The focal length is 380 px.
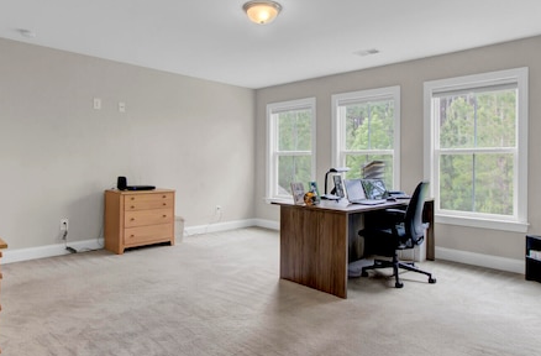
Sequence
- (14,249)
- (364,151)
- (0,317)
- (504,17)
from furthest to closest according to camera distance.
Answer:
(364,151) > (14,249) > (504,17) > (0,317)

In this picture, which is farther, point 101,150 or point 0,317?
point 101,150

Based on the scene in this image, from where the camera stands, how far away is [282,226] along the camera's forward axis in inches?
148

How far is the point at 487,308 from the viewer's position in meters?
3.07

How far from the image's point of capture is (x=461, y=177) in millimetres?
4476

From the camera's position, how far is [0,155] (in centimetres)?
411

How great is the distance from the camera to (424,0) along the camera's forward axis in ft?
9.88

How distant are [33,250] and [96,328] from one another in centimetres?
229

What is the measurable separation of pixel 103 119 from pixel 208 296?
2866 millimetres

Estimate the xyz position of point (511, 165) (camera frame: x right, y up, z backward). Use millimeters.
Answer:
(2572, 142, -4121)

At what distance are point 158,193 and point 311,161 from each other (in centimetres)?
234

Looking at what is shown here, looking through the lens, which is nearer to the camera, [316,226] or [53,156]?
[316,226]

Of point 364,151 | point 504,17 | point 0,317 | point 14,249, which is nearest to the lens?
point 0,317

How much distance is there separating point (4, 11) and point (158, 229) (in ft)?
9.34

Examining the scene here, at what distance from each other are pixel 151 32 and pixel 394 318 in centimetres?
340

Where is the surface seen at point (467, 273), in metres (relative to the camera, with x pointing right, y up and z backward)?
(2.02, -0.98, -3.99)

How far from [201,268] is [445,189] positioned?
2969mm

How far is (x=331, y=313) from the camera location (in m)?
2.94

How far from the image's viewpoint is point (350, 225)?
4.28 m

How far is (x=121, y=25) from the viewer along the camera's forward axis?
11.8 feet

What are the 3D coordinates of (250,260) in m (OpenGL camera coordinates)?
(-0.24, -0.95, -4.48)

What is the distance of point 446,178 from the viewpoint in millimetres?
4585
